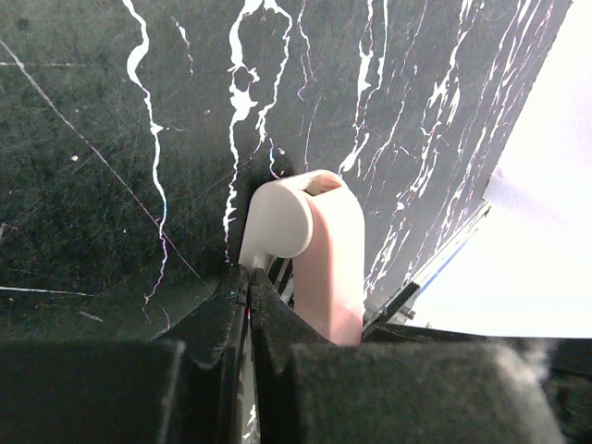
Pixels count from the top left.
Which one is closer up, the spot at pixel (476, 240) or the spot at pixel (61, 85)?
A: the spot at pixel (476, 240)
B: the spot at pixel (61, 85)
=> B
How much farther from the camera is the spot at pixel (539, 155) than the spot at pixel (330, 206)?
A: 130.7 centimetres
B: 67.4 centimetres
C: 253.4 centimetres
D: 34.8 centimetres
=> D
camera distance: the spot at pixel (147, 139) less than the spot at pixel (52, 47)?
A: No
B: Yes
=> A
